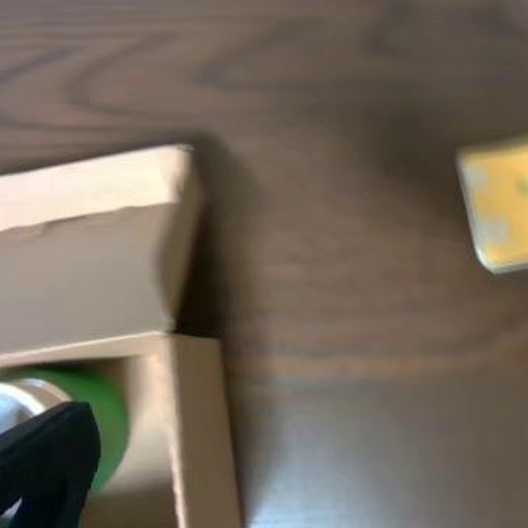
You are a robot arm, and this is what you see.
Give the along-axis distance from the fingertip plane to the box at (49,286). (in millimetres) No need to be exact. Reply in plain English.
The box at (49,286): 180mm.

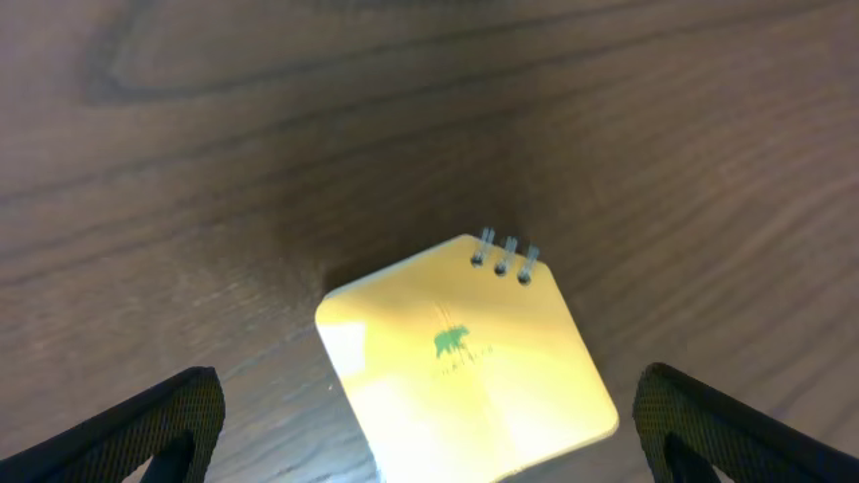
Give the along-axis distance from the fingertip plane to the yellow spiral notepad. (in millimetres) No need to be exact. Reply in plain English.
The yellow spiral notepad: 41mm.

